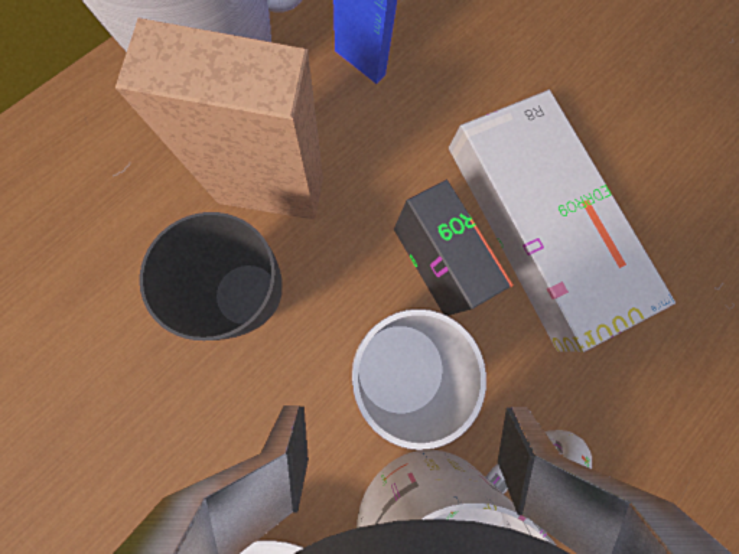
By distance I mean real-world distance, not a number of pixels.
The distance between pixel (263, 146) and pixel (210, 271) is 7.7 cm.
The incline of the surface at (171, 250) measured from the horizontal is 87°.
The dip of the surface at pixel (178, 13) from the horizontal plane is 88°.
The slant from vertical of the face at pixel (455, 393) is 3°.
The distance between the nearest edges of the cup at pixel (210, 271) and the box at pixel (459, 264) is 6.3 cm.
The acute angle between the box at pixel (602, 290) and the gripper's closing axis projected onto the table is 65°.
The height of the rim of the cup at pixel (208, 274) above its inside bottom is 5.6 cm.
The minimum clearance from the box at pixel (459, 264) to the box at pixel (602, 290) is 2.7 cm.
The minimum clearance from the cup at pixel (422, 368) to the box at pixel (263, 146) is 6.7 cm.
